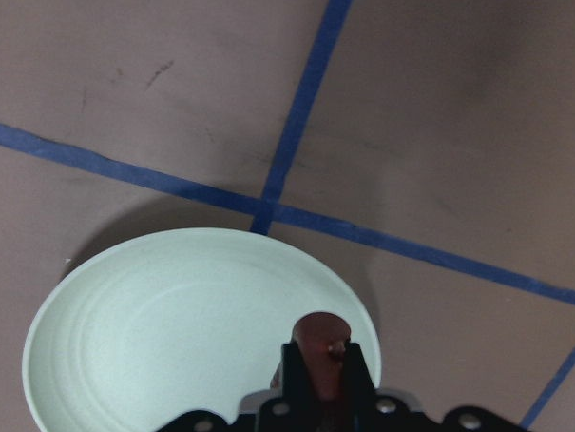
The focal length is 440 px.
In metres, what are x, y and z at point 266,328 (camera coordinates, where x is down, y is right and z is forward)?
(0.068, -0.013, 0.265)

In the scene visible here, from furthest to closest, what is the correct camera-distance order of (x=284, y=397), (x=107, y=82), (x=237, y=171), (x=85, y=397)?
(x=85, y=397) > (x=237, y=171) > (x=107, y=82) > (x=284, y=397)

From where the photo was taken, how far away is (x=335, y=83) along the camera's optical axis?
0.215m

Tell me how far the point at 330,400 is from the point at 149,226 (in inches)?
5.65

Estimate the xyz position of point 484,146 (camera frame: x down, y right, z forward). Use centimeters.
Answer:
(-3.8, 10.6, 23.5)

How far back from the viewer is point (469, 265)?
0.265 meters

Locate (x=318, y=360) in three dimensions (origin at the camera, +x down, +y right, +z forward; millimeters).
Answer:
(47, 10, 143)

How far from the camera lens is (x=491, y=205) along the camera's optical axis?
250 mm

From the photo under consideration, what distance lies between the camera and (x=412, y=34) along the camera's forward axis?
0.209 m

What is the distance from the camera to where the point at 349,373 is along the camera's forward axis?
0.445ft

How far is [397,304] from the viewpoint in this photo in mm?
272

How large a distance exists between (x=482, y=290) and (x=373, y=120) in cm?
13.2

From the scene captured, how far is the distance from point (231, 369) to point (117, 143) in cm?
15.1

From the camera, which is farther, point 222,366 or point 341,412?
point 222,366

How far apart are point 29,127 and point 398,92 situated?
7.11 inches

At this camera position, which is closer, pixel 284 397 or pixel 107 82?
pixel 284 397

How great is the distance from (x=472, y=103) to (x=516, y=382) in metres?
0.204

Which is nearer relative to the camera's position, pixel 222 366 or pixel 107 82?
pixel 107 82

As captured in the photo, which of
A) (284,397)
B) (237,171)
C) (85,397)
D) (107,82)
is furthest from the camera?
(85,397)

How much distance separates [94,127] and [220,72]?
0.218 feet

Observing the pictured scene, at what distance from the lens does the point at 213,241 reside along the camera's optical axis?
0.226 m

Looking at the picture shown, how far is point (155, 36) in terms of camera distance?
0.199 metres

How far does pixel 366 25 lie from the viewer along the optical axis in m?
0.206
